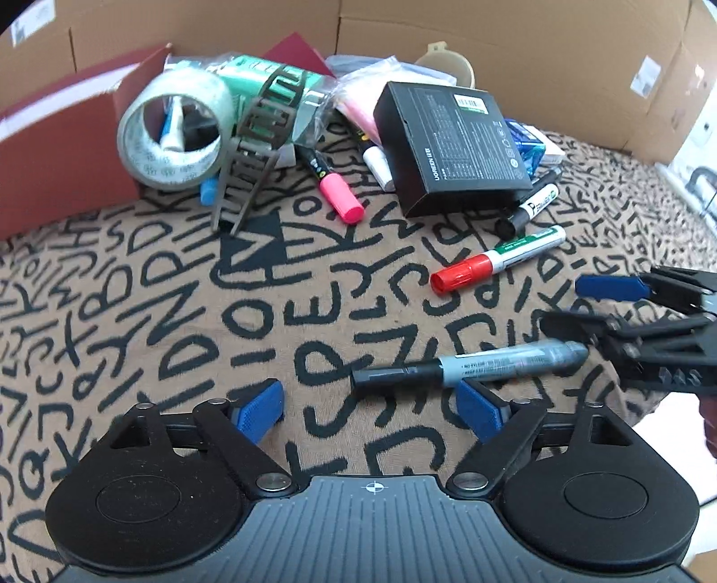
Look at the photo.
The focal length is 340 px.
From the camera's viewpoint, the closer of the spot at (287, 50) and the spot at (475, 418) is the spot at (475, 418).
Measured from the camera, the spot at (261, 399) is 12.0 cm away.
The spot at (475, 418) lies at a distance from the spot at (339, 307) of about 10.0 cm.
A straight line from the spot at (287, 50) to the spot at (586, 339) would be 34.3 cm long.
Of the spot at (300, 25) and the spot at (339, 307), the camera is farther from the spot at (300, 25).
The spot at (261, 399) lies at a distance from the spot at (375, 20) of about 42.2 cm.
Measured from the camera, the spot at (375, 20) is 29.7 cm away.
